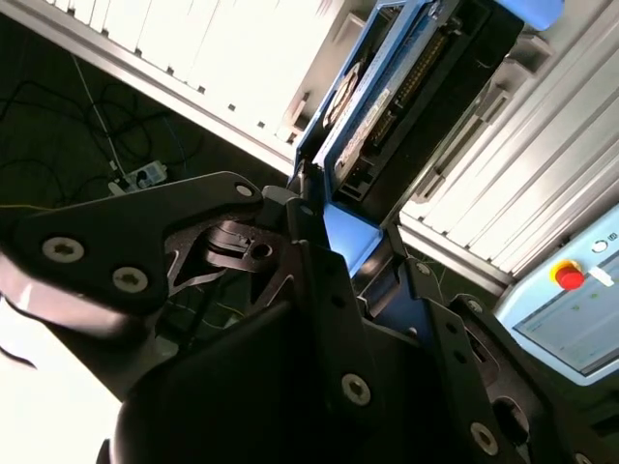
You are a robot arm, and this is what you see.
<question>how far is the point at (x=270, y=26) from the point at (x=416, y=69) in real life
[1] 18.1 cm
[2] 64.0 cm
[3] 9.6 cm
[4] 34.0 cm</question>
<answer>4</answer>
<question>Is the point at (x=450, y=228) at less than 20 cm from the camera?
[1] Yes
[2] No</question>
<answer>2</answer>
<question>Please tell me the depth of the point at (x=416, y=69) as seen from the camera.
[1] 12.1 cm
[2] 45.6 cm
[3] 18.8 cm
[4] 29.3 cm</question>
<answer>1</answer>
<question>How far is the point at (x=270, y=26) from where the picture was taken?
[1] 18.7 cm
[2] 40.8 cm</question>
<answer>2</answer>
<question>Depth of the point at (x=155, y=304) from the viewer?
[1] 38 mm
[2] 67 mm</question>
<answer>2</answer>
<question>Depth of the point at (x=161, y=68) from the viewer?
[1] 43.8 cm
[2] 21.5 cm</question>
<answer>1</answer>
